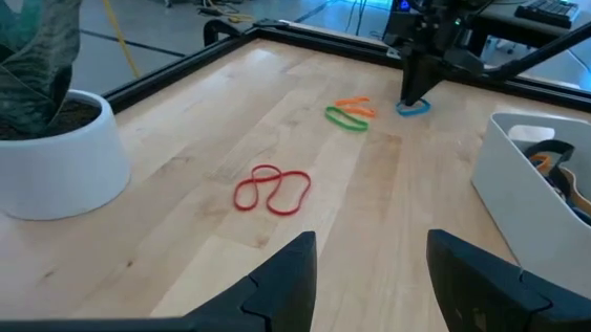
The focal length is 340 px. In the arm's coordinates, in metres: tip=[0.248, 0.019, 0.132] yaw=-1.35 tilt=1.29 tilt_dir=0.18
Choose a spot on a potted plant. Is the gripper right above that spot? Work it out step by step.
Potted plant: pixel (64, 161)
Where the gripper would land: below the image
Error right in the image: about -0.205 m
Error up in the image: about 0.134 m
Image right, in the arm's axes = (cos(yaw), sin(yaw)) = (cos(-1.35), sin(-1.35)) = (0.219, -0.976)
Image up, in the arm's axes = (-sin(yaw), cos(yaw)) = (0.976, 0.219)
Move = error right * image right + error up * image up = -0.205 * (0.219, -0.976) + 0.134 * (0.976, 0.219) = (0.086, 0.229) m
New position = tip + move = (0.248, 0.019) + (0.086, 0.229) = (0.334, 0.248) m
Length of the move = sqrt(0.086^2 + 0.229^2) = 0.245 m
Lined up (within 0.02 m)? 0.245 >= 0.02, so no
